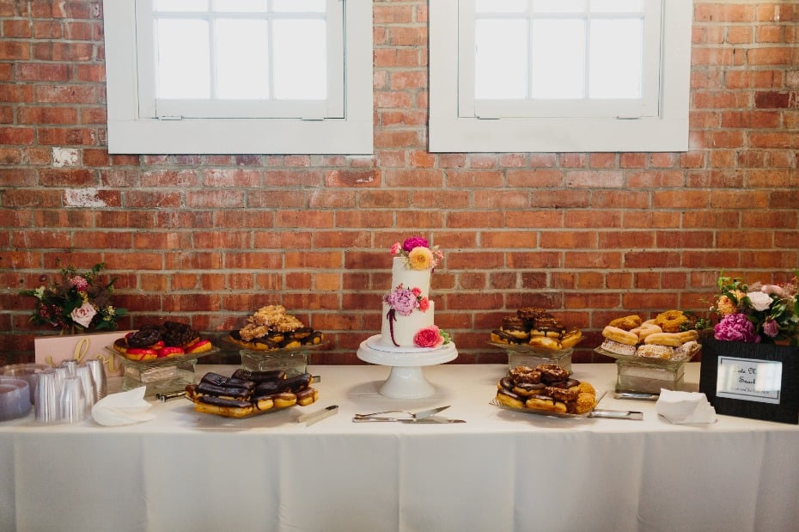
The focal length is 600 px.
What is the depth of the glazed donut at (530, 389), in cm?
187.2
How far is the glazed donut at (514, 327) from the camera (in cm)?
224.6
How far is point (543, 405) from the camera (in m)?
1.818
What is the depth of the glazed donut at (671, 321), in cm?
220.1
